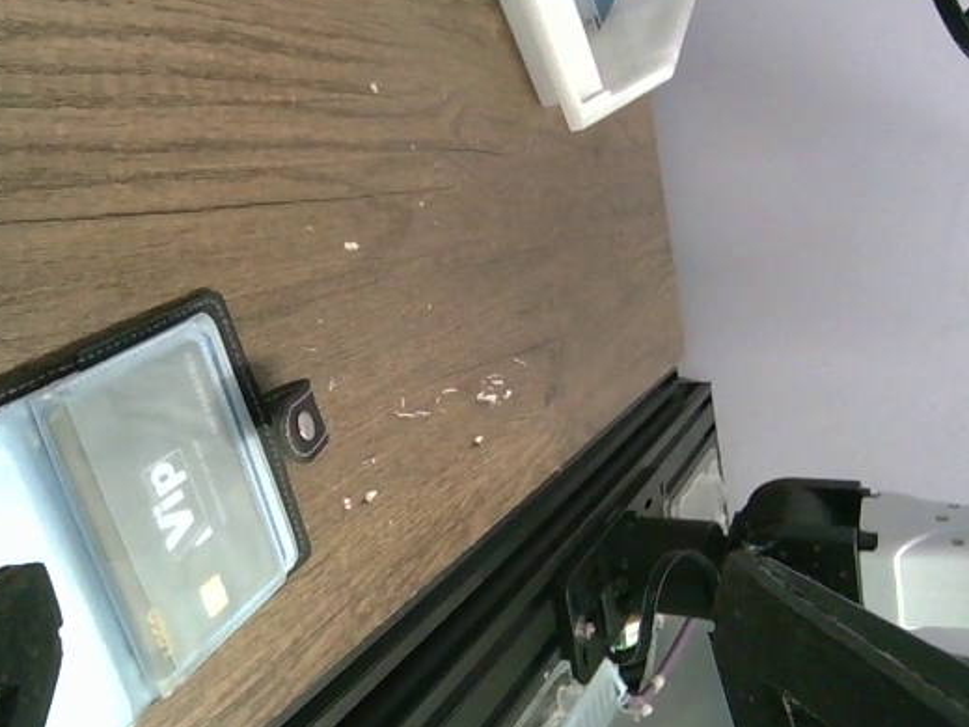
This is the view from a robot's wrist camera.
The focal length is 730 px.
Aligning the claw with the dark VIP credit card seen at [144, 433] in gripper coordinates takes 6.8 cm to the left and 4.0 cm down.
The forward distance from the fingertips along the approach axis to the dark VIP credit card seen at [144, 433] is 10.5 cm.
